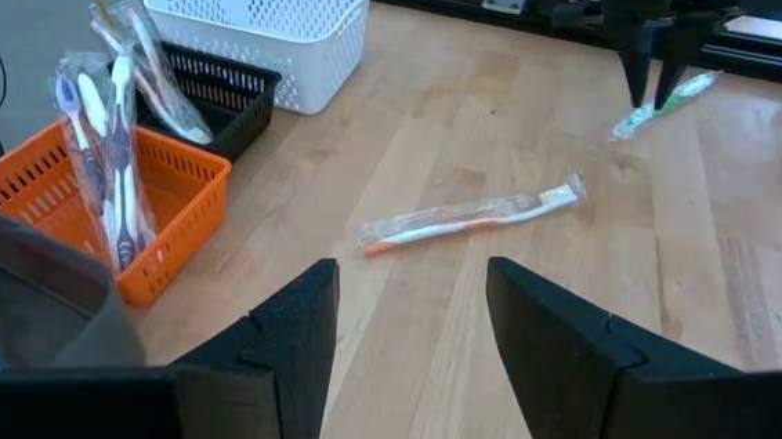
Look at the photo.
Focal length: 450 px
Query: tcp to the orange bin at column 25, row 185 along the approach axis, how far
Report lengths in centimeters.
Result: 21.6
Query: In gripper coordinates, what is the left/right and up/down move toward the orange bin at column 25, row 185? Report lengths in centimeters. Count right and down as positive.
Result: -26.7, 5.1
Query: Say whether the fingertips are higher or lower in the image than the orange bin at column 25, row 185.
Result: lower
